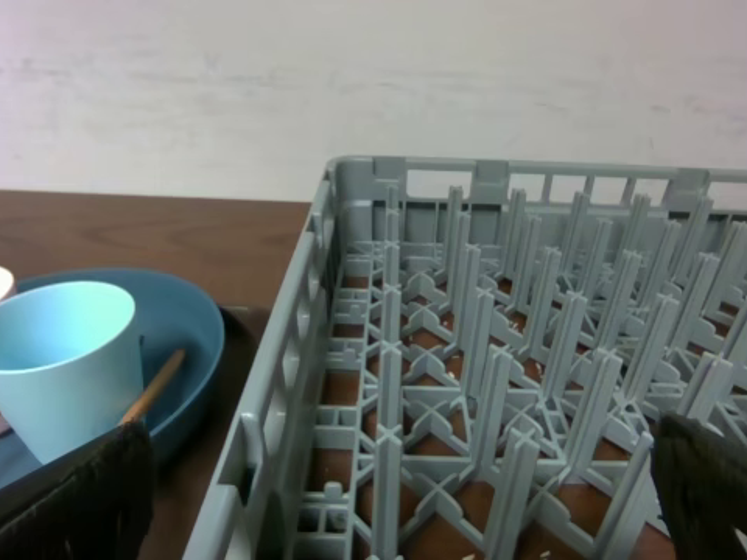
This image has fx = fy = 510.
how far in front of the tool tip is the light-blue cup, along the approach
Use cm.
16.6 cm
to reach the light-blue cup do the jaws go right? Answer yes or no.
no
